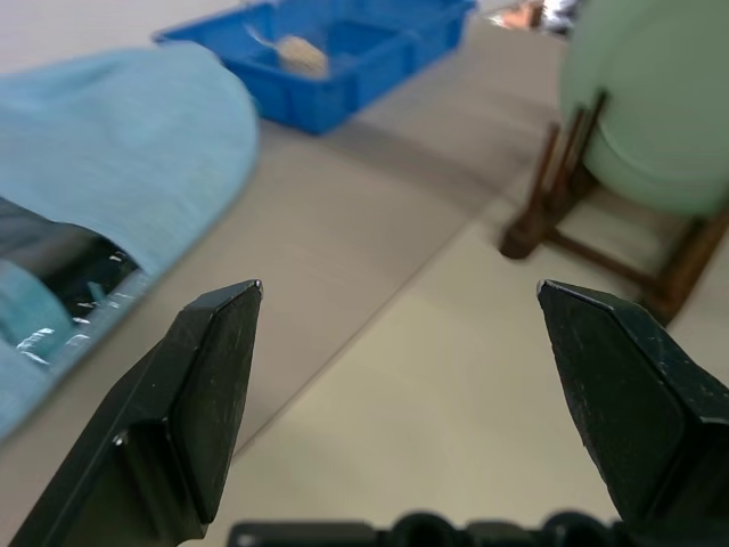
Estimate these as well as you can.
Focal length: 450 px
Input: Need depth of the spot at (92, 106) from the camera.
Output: 36.4 centimeters.
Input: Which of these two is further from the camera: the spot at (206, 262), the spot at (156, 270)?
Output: The spot at (206, 262).
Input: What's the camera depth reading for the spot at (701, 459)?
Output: 6.1 centimeters.
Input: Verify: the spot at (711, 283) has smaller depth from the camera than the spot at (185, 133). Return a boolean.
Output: True
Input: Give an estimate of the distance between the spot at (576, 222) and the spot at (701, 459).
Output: 32.0 centimeters.
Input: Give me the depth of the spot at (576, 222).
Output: 35.0 centimeters.
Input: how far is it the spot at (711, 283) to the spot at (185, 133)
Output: 40.7 centimeters.
